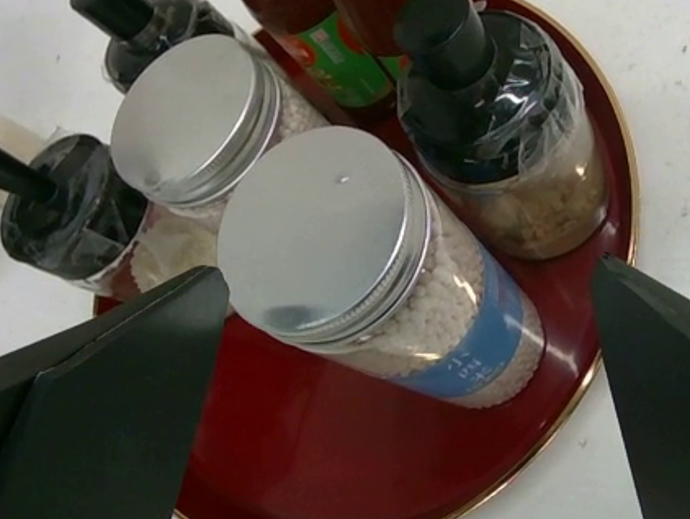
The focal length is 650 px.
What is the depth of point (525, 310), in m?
0.254
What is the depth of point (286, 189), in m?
0.172
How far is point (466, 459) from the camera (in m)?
0.271
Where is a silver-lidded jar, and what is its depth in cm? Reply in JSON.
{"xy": [344, 257], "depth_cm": 15.6}
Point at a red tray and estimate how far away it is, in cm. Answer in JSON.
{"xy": [321, 462], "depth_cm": 29.5}
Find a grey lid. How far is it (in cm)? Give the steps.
Position in the image: (324, 225)
Opposite edges: (255, 324), (393, 152)
Size in the image = √((393 − 255)² + (324 − 152)²) = 221 px
Actual size ≈ 5.5 cm
Depth = focal length × actual size ÷ size in the image = 650 × 5.5 ÷ 221 = 16.2 cm
